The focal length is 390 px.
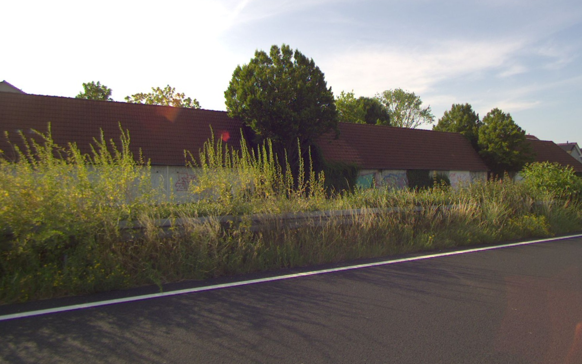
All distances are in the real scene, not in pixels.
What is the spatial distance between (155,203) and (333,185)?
82.9 ft

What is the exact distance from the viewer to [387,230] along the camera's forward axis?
7.92 metres

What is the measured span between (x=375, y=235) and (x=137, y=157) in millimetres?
19173

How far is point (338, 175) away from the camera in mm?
30943

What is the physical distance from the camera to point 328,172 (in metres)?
30.4

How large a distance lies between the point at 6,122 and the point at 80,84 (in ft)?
41.1

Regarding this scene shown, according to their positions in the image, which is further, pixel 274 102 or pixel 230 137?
pixel 230 137

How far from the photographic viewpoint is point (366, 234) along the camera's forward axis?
25.2ft

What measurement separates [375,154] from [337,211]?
87.9ft

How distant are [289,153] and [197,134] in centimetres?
657

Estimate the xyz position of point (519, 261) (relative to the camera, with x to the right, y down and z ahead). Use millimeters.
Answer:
(3801, 1269, 6563)

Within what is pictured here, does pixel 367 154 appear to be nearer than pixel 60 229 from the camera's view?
No

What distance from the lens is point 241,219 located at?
6462mm

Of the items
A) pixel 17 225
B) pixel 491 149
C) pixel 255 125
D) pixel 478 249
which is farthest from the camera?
pixel 491 149

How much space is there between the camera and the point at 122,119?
2462cm

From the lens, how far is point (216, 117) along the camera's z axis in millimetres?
28213

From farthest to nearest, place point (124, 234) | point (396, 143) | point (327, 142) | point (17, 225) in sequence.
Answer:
point (396, 143) > point (327, 142) > point (124, 234) > point (17, 225)

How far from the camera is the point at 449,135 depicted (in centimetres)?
4177

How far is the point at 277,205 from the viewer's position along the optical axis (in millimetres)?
7076

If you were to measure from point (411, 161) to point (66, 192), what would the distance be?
3292 cm

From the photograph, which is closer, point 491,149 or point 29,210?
point 29,210

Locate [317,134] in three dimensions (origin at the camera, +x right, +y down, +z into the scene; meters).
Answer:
(2.23, -3.76, 32.08)

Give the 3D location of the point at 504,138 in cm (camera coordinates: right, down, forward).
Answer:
(2213, -440, 4039)
